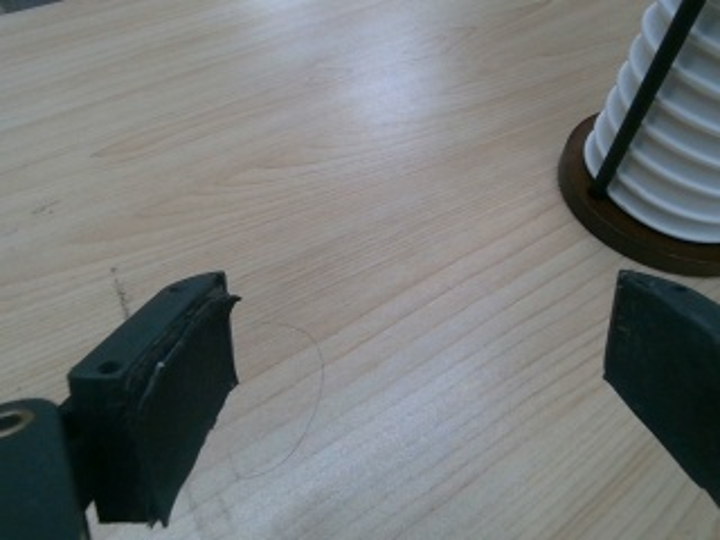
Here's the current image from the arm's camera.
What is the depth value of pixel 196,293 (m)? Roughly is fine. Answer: about 0.09 m
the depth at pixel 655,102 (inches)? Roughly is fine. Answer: about 7 in
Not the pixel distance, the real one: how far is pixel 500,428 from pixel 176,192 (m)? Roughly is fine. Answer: about 0.18 m
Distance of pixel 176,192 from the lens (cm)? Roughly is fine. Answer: about 24 cm
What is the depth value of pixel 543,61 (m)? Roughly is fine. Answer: about 0.31 m
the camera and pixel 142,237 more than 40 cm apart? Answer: no
